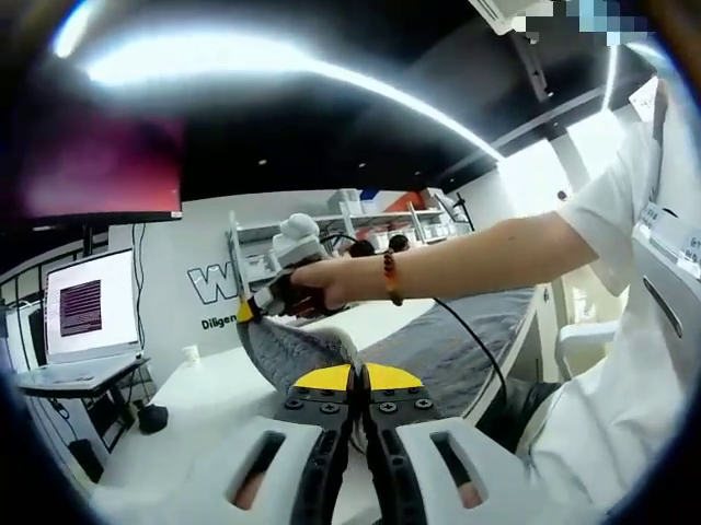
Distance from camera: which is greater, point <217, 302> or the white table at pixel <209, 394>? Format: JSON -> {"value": "point <217, 302>"}
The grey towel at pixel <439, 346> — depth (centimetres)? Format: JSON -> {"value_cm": 36}
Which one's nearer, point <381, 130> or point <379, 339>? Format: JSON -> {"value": "point <379, 339>"}
